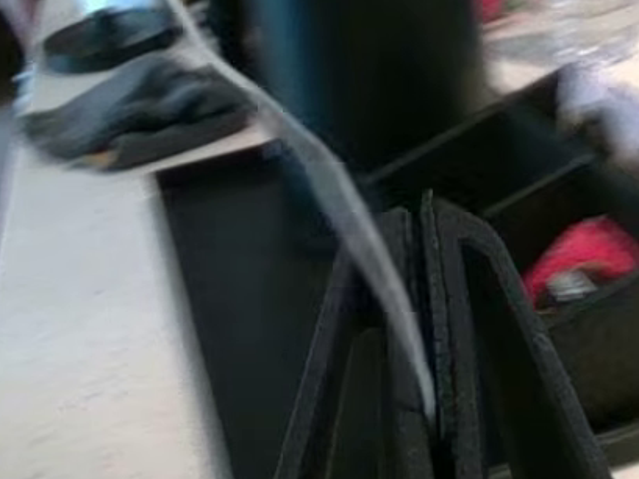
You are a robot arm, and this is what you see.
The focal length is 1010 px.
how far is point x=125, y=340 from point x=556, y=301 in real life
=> 23.1cm
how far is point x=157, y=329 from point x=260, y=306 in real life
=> 5.6cm
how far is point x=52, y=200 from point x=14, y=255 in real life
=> 7.3cm
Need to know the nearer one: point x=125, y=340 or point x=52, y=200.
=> point x=125, y=340
